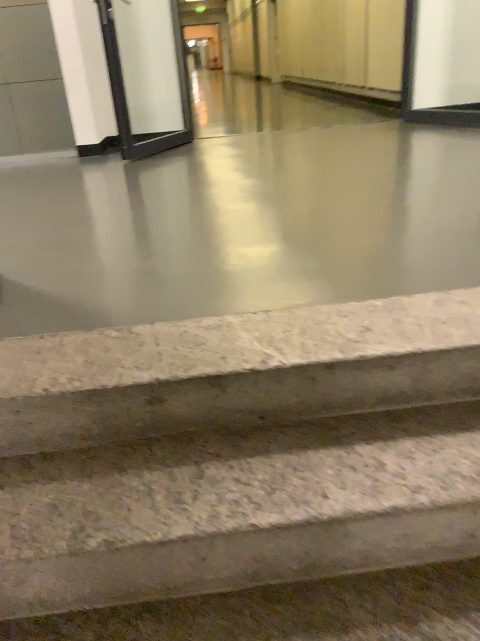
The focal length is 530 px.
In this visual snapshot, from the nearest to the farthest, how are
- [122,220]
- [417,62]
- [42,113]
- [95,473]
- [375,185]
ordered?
[95,473]
[122,220]
[375,185]
[42,113]
[417,62]

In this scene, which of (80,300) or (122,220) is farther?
(122,220)

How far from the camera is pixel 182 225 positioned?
226cm

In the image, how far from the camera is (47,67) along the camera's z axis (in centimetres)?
406

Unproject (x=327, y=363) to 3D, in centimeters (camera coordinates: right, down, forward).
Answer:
(20, 11, 120)

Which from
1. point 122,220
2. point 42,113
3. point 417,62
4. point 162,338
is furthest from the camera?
point 417,62

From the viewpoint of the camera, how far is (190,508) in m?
1.03

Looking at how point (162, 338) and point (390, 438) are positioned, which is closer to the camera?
point (390, 438)

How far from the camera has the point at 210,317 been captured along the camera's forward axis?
1.45 metres

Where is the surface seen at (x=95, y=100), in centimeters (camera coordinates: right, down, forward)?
(-114, -168, 418)

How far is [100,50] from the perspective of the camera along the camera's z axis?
4.06m

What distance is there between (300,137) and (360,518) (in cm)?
373

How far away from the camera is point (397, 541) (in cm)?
102

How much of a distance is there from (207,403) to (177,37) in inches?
158

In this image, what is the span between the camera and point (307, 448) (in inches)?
46.1

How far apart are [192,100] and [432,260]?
3.52 metres

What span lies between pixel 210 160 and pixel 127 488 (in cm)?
287

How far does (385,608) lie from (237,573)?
28 cm

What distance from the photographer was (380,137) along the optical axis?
13.0 feet

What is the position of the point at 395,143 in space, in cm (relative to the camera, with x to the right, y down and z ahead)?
(109, -119, 369)

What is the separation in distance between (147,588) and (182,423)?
342mm

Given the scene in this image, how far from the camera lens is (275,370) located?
3.91 feet

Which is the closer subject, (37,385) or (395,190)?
(37,385)
